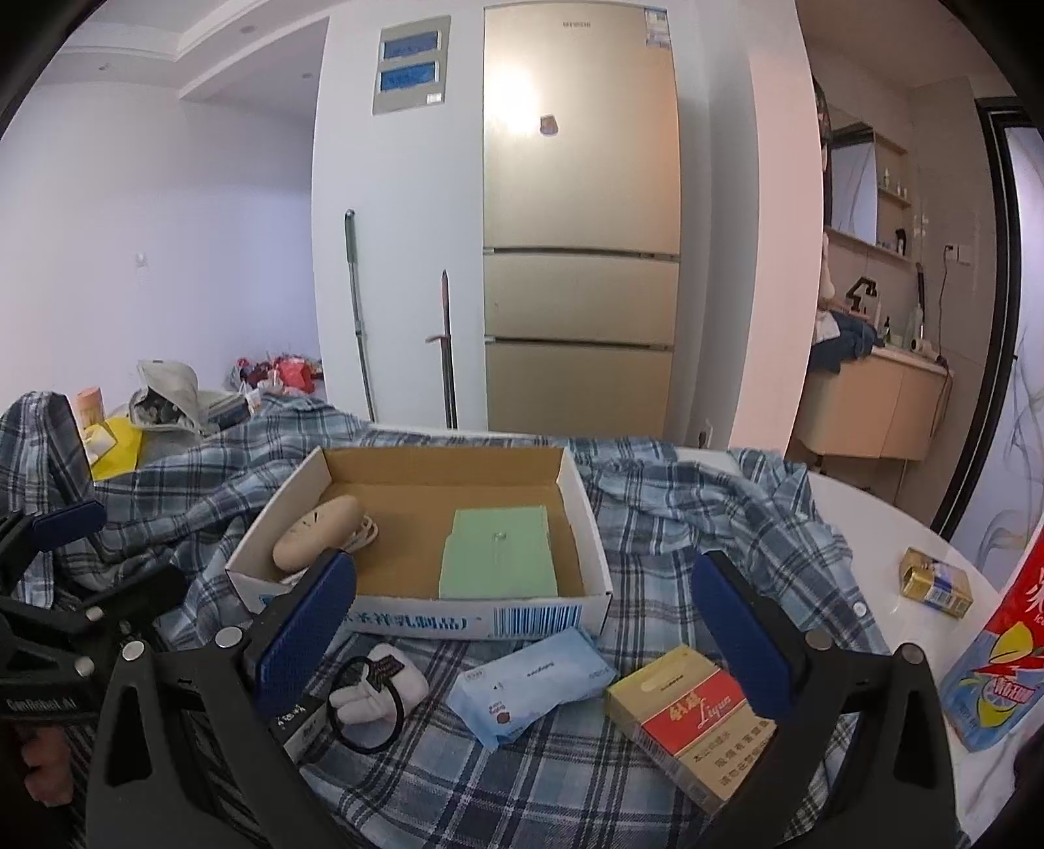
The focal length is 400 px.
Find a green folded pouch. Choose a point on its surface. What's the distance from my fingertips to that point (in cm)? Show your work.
Where the fingertips would meet: pixel (523, 547), depth ~ 12.9 cm
Green folded pouch: pixel (500, 552), depth ~ 25.0 cm
Ahead = object depth - fingertip depth = 25.0 - 12.9 = 12.1 cm
Right of the fingertips ~ -1.4 cm
Down from the fingertips ~ 3.8 cm
Straight-line distance = sqrt(ahead**2 + right**2 + down**2) = sqrt(12.1**2 + (-1.4)**2 + 3.8**2) = 12.8 cm
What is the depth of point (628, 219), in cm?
89.1
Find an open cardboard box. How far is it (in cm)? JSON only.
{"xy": [418, 618], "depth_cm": 20.4}
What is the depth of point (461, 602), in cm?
19.8
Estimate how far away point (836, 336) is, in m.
0.94
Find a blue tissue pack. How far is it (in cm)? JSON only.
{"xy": [532, 683], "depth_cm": 16.3}
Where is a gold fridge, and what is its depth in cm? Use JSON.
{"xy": [578, 223], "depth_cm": 91.4}
